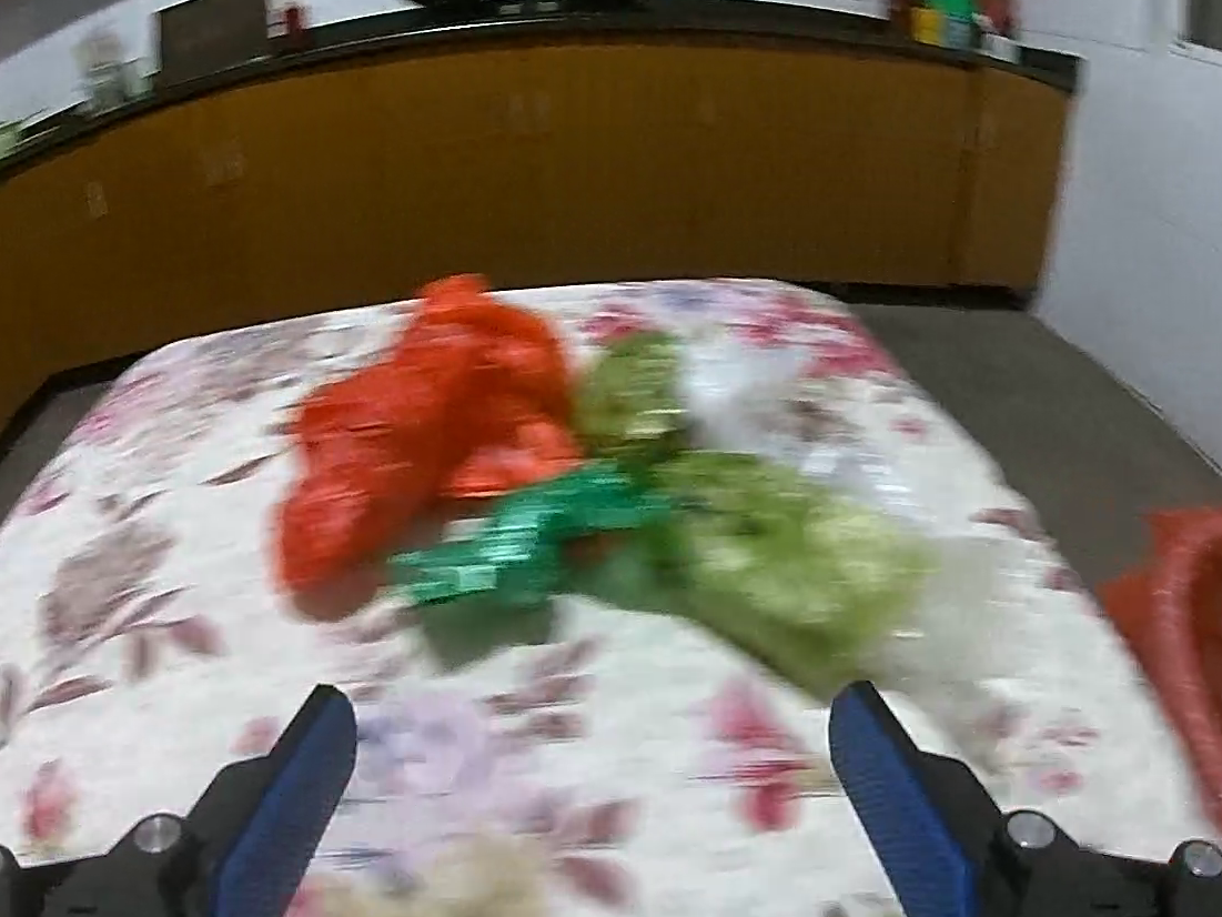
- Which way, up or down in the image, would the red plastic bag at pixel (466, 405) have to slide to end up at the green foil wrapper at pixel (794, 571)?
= down
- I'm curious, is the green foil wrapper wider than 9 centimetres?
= nope
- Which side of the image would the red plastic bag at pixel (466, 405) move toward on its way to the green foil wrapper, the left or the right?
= right
